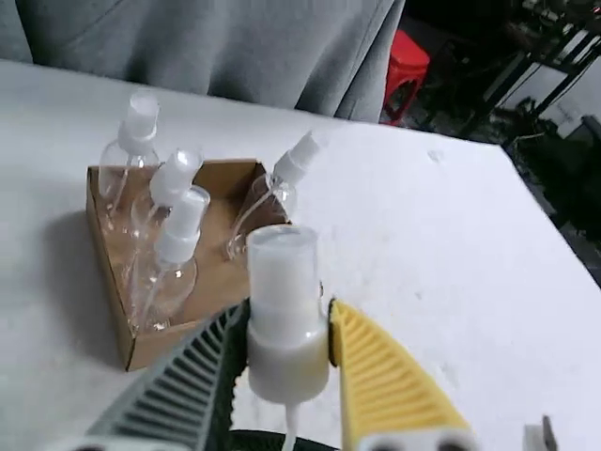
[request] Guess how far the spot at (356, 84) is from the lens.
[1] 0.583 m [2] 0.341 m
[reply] [1]
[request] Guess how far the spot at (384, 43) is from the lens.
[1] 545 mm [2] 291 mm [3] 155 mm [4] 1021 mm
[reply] [1]
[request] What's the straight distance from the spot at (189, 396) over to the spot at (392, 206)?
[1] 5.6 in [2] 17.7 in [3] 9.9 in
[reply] [2]
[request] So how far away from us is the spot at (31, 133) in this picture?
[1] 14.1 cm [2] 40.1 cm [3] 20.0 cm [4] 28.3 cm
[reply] [2]
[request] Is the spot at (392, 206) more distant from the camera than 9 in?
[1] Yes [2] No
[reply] [1]
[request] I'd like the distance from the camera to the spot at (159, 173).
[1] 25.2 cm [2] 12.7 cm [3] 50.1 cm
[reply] [1]
